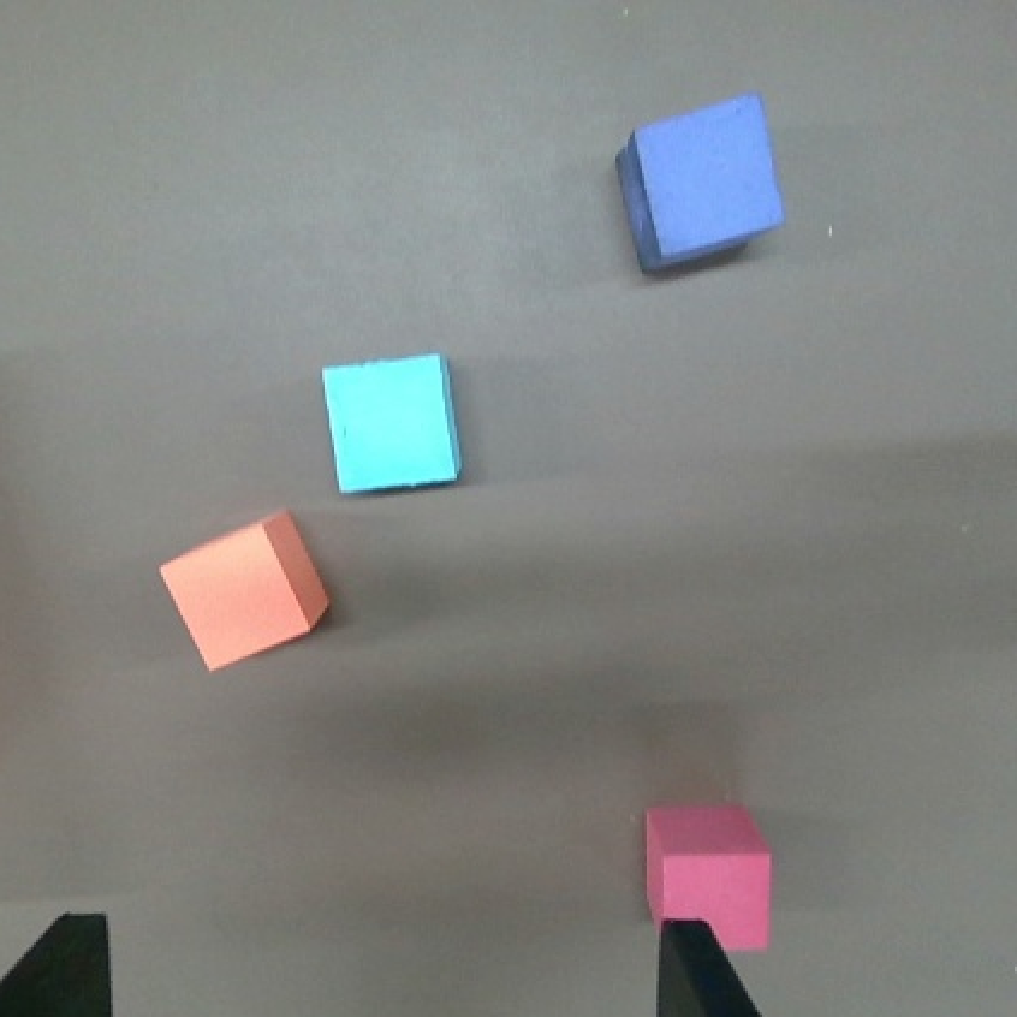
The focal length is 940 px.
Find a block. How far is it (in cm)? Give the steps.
Pixel: (698, 174)
Edge pixels: (625, 205), (772, 161)
Size in the image = √((772 − 625)² + (205 − 161)²) = 153 px
Physical size ≈ 7.1 cm
Depth = focal length × physical size ÷ size in the image = 940 × 7.1 ÷ 153 = 43.6 cm
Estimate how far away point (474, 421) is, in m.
0.511
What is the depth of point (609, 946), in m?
0.583
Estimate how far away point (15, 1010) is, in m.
0.120
